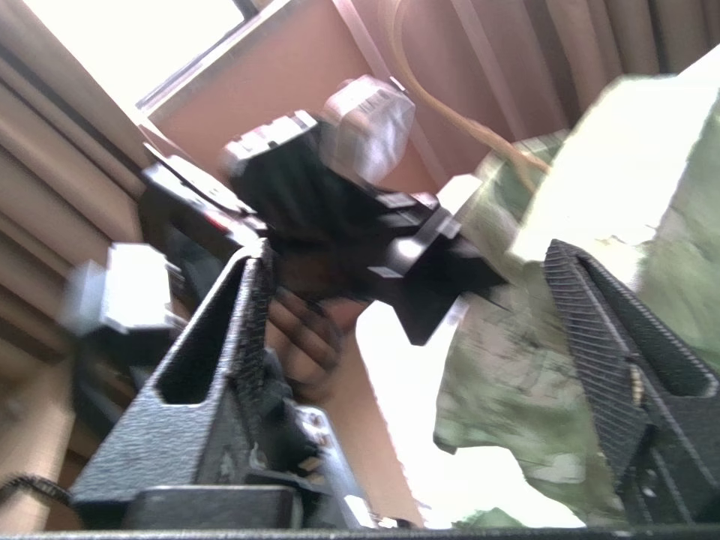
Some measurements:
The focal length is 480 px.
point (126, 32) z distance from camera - 1.4 meters.
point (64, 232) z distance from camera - 1.3 meters.
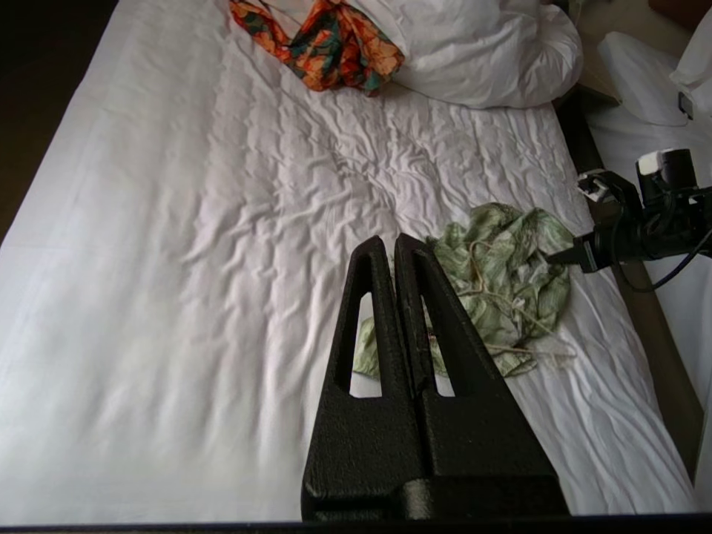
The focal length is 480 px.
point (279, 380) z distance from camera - 0.7 meters.
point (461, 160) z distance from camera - 1.1 meters.
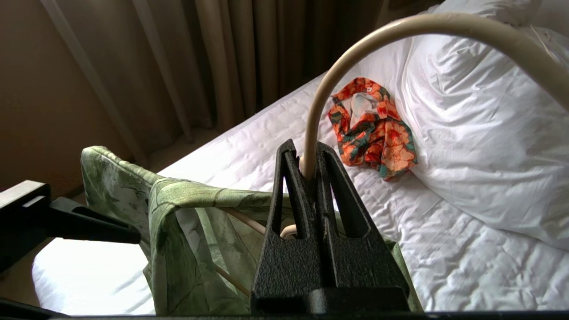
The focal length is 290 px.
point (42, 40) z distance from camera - 1.3 meters.
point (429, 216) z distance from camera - 0.9 meters.
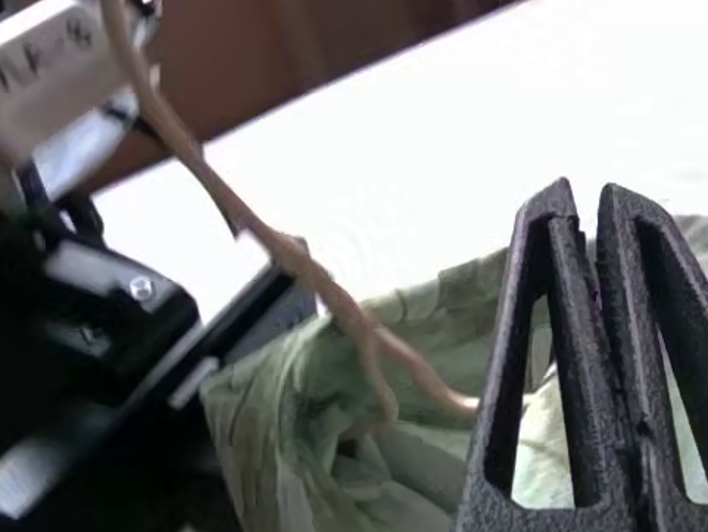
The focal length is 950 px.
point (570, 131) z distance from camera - 0.9 meters.
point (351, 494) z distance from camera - 0.2 meters.
